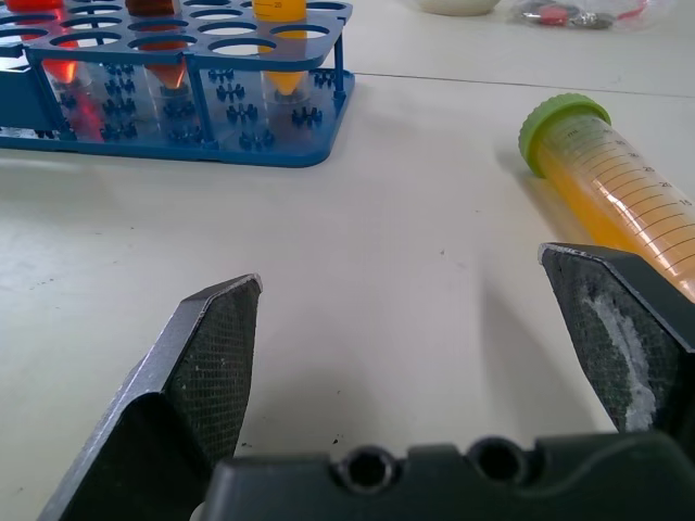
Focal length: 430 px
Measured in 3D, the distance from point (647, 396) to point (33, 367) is 14 centimeters.
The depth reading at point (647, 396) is 6 centimeters.
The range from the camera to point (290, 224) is 16 centimeters.
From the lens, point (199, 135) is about 20 centimeters away.
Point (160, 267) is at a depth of 14 centimeters.
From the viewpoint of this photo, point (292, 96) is 23 centimeters away.
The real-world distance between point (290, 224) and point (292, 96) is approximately 10 centimeters.
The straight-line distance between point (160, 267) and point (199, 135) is 9 centimeters.
